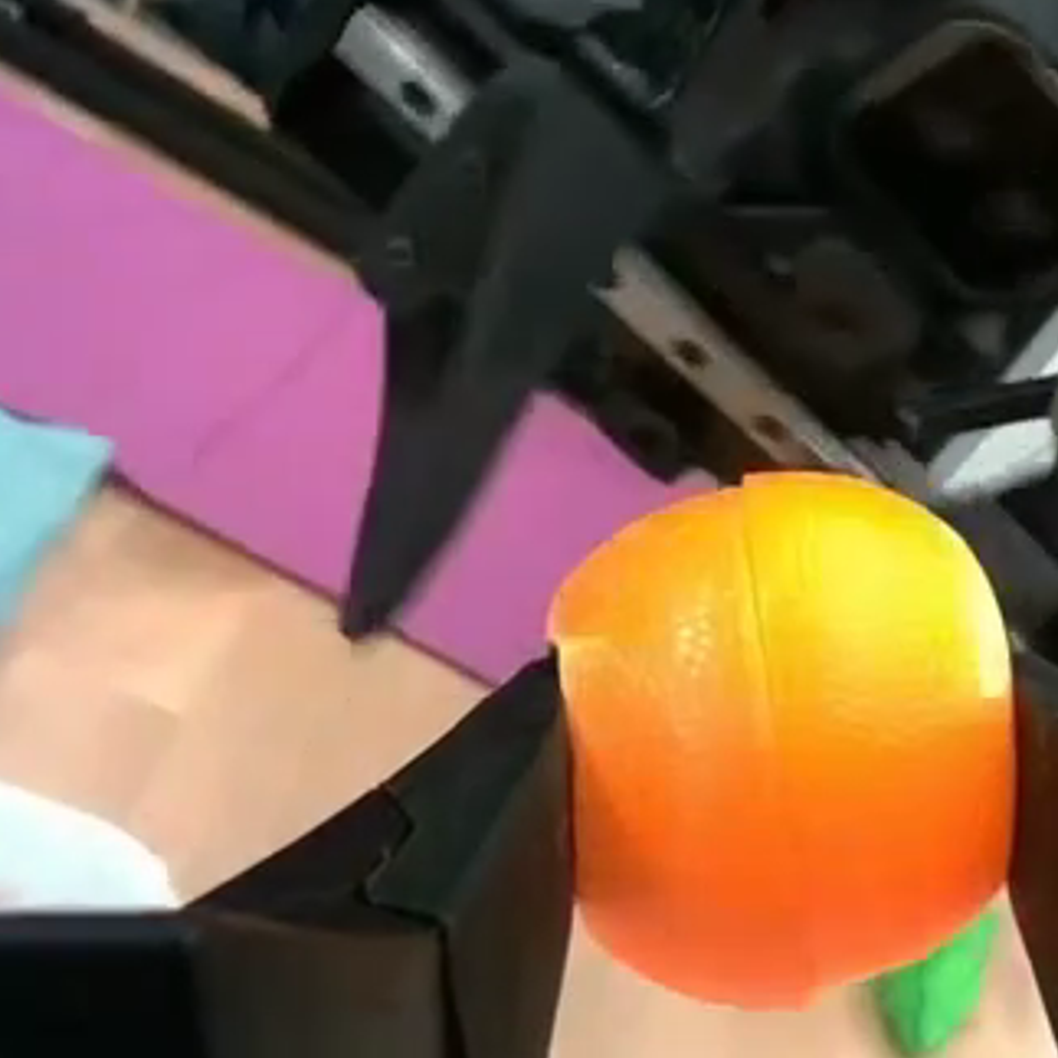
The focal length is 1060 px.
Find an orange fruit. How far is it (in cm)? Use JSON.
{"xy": [777, 633], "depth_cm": 8.7}
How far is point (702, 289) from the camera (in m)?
0.185
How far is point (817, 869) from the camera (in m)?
0.086
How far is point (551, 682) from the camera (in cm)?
9.4
